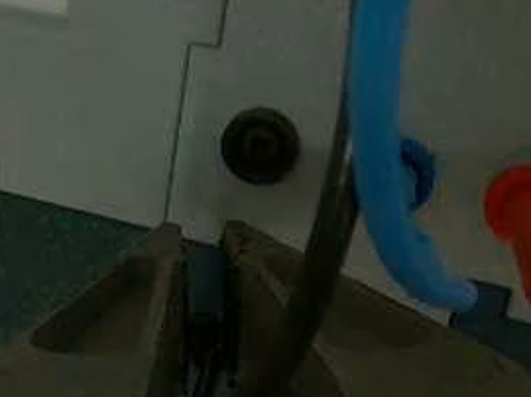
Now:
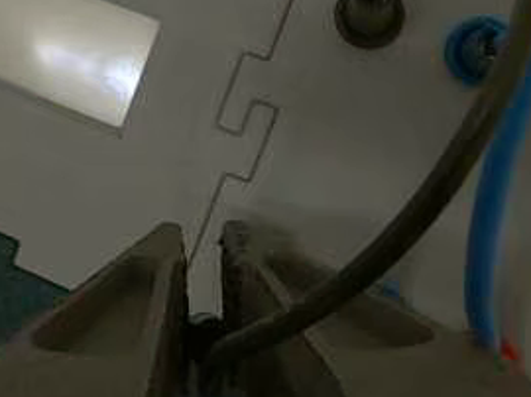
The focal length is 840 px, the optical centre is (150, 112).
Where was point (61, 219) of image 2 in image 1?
[29, 131]
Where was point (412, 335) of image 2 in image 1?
on the gripper
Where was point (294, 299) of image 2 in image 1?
on the gripper
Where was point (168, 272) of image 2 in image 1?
on the gripper
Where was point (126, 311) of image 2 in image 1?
on the gripper
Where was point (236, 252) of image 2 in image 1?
on the gripper
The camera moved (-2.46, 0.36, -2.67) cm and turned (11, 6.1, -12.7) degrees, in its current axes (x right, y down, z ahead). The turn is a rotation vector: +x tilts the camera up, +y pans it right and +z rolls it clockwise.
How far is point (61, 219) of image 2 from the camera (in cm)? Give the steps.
In image 1: (29, 131)
Lens distortion: small
With the camera's turn undone = (29, 131) rotated by (-11, -6.1, 12.7) degrees = (-87, 257)
Shift in x = -87 - 61 = -148 px
Pixels from centre = -87 - 150 = -237 px
Depth = (focal length * move right - pixels from centre * move ahead) / shift = (840 * (-2.46) - (-237) * (-2.67)) / (-148) = (-2066.4 - 632.79) / (-148) = -2699.19 / (-148) = 18.2 cm
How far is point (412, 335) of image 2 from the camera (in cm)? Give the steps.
In image 1: it moves with the camera, so can't triangulate
Depth by eye ~ 9.2 cm
